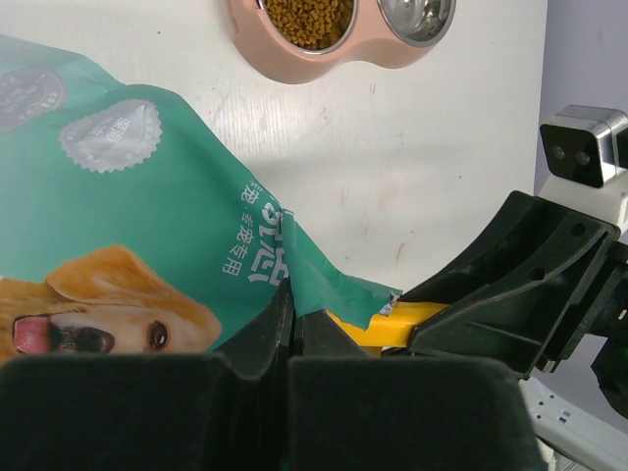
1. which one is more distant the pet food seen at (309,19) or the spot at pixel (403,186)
the spot at pixel (403,186)
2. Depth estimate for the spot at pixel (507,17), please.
roughly 62.4 centimeters
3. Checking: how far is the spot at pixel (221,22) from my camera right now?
roughly 40.1 centimeters
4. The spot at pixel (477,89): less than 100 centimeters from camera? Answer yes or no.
yes
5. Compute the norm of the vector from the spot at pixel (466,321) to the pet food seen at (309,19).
roughly 35.9 centimeters
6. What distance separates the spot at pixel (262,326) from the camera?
roughly 9.8 centimeters
